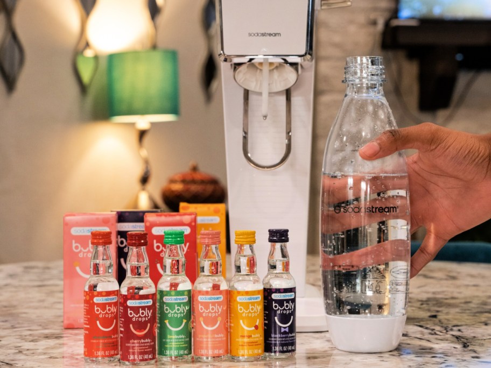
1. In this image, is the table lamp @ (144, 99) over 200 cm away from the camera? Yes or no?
Yes
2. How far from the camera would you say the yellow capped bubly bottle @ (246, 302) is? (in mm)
Estimated at 858 mm.
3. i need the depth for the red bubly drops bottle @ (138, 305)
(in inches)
Roughly 33.2 in.
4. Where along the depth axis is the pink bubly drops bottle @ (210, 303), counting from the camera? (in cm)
Estimated at 85.5 cm.
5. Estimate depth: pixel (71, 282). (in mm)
Somewhere near 992 mm.
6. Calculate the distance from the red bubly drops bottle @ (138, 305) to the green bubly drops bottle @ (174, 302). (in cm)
Roughly 3.2 cm in a straight line.
